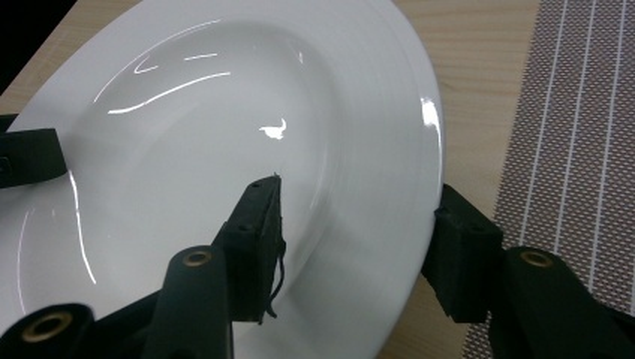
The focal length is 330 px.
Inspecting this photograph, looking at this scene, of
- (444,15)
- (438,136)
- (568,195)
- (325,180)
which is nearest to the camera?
(438,136)

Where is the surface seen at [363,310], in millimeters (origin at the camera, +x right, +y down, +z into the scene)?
(11, 32, 80)

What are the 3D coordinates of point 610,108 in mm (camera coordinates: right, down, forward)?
(138, -33, 152)

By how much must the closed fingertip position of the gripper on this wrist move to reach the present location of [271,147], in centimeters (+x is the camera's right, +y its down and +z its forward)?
(-2.8, -2.0, 2.7)

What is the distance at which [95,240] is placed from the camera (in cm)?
16.2

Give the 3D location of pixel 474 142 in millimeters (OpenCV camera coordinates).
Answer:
(81, -19, 167)

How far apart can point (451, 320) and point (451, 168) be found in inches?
2.85

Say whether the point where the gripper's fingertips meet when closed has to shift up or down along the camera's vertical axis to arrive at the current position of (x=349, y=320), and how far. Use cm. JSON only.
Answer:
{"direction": "down", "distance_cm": 2.8}

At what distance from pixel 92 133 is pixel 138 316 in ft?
0.48

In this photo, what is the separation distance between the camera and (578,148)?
5.87 inches

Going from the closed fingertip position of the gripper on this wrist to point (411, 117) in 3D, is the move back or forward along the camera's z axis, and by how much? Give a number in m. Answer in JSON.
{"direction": "back", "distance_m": 0.024}

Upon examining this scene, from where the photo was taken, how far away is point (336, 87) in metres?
0.11

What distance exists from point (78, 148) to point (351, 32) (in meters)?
0.15

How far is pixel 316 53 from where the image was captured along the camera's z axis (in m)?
0.12

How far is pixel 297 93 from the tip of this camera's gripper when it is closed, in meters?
0.05

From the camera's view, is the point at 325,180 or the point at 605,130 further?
the point at 605,130

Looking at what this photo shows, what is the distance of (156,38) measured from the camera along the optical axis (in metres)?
0.17

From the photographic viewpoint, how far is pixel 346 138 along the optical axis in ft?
0.32

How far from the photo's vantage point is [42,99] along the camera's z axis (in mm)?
171

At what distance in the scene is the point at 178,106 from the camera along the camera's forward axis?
0.561ft

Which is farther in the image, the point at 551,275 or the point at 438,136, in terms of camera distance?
the point at 438,136

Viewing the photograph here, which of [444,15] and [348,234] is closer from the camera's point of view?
[348,234]

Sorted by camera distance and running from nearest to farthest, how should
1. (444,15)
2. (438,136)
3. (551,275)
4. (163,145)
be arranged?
1. (551,275)
2. (438,136)
3. (163,145)
4. (444,15)

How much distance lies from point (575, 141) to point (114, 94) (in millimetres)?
231

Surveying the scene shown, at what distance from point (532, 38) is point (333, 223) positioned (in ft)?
0.57

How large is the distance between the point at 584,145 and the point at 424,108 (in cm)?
11.3

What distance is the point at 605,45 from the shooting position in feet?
0.54
